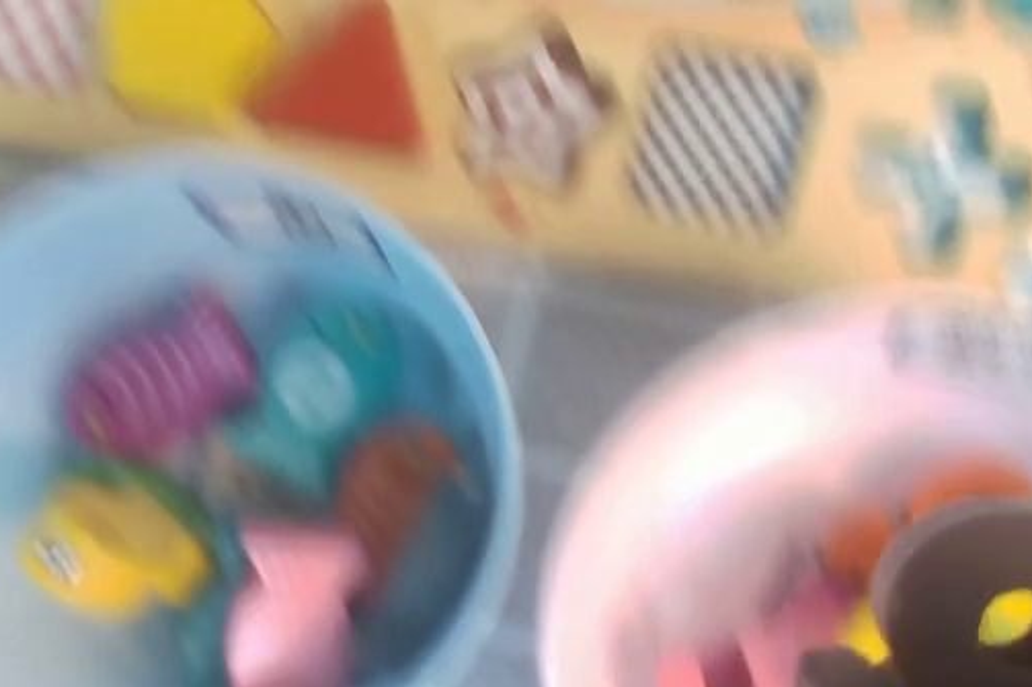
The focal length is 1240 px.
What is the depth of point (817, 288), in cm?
24.7
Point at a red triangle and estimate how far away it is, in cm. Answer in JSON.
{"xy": [343, 87], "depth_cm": 25.8}
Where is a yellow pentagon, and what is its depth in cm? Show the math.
Location: (179, 56)
Endpoints: (105, 58), (273, 58)
Size in the image = 273 - 105 = 168 px
True size ≈ 3.7 cm
Distance = focal length * true size / size in the image = 1240 * 3.7 / 168 = 27.3 cm
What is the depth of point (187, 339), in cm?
25.0
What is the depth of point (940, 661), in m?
0.121
